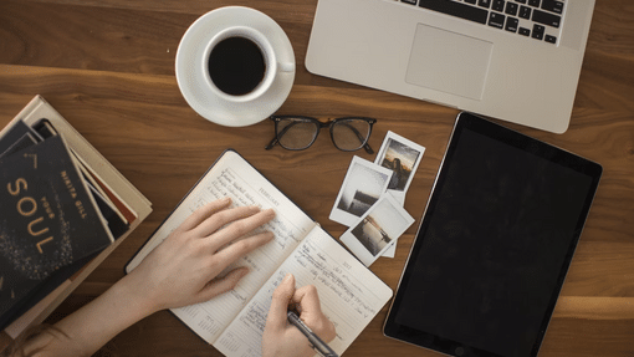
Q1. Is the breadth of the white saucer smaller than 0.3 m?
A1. Yes.

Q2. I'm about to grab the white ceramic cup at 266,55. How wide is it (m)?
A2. I'd put it at 0.088 m.

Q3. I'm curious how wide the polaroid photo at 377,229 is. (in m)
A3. I'd put it at 0.057 m.

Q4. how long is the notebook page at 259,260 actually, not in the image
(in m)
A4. It measures roughly 0.240 m.

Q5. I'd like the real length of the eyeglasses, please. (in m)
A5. It's about 0.134 m long.

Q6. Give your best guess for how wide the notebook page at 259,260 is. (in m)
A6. I'd say 0.171 m.

